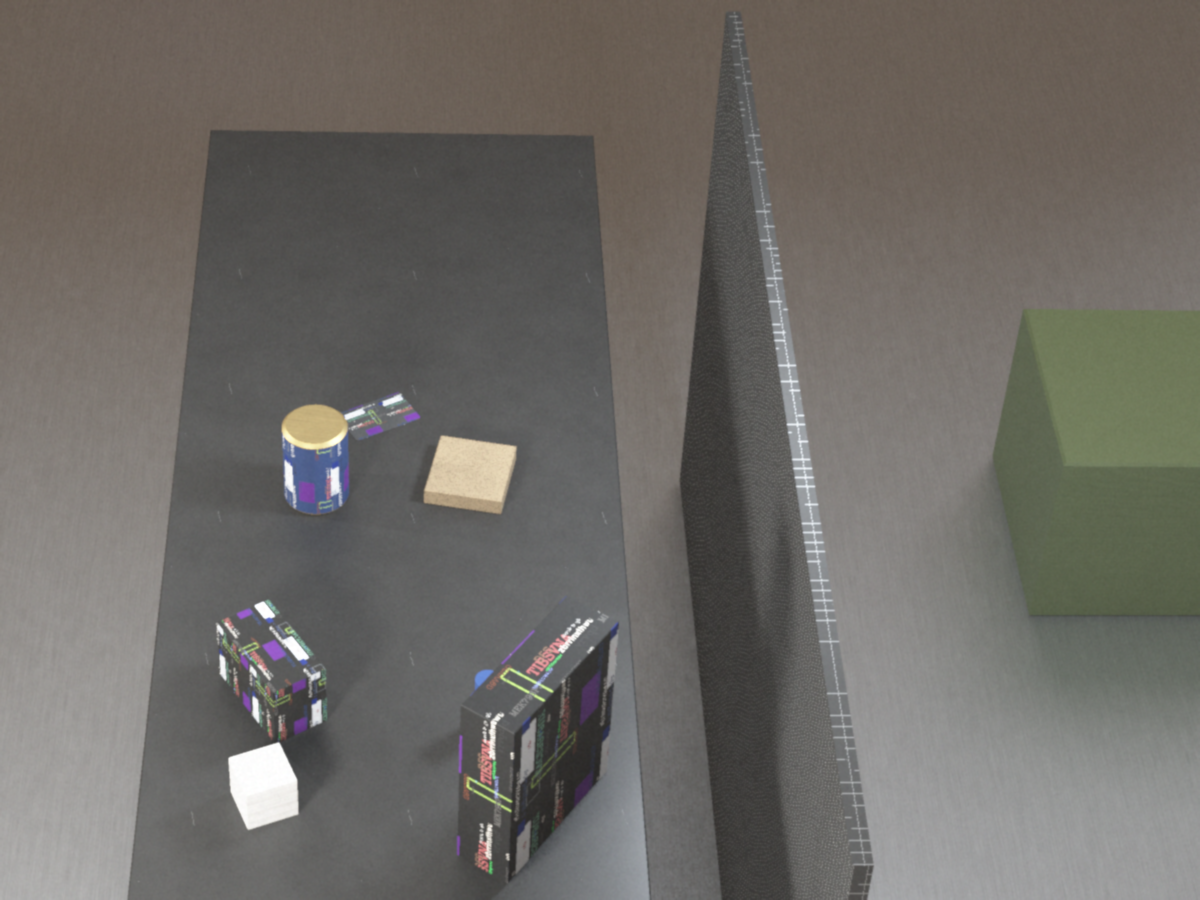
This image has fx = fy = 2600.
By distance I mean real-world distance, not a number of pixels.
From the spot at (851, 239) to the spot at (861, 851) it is 7.3 feet.
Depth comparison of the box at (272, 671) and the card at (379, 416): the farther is the card.
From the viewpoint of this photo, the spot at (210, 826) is 8.7 feet away.
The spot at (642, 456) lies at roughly 13.3 feet from the camera.
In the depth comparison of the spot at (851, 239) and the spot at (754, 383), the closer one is the spot at (754, 383).
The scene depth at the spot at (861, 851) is 7.9 feet.
